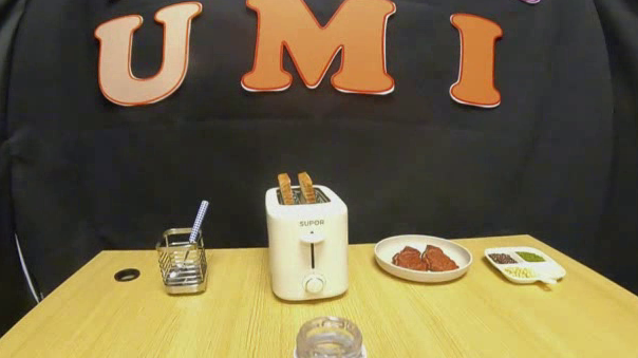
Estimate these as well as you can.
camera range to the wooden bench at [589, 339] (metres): 0.34
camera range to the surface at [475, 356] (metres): 0.35
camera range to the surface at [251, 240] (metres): 0.77
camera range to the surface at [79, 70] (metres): 0.67
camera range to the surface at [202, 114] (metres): 0.72
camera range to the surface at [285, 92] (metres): 0.73
